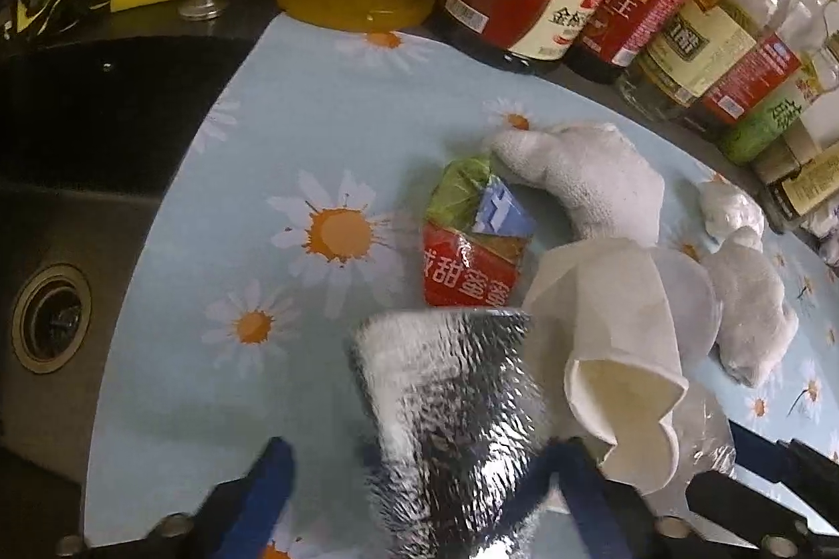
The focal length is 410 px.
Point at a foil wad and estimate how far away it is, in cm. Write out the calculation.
Position in the image: (452, 396)
Opposite edges: (368, 476), (534, 457)
Size in pixels = sqrt((534 - 368)^2 + (476 - 457)^2) = 167 px
True size: about 4.4 cm
Depth = focal length * true size / size in pixels = 410 * 4.4 / 167 = 10.8 cm
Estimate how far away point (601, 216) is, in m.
0.163
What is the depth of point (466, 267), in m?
0.154
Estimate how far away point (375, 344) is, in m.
0.100
